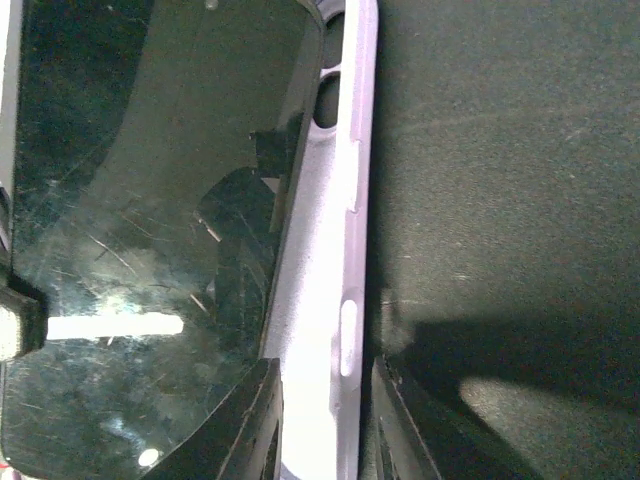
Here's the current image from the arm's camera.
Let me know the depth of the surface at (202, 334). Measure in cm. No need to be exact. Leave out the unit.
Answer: 11
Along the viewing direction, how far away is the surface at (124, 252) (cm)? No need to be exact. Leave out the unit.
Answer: 10
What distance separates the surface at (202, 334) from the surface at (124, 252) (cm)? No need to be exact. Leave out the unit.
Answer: 3
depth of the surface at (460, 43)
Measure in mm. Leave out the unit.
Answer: 88
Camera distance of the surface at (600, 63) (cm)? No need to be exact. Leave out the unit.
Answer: 7
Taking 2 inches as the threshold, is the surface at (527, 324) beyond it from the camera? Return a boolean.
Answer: True
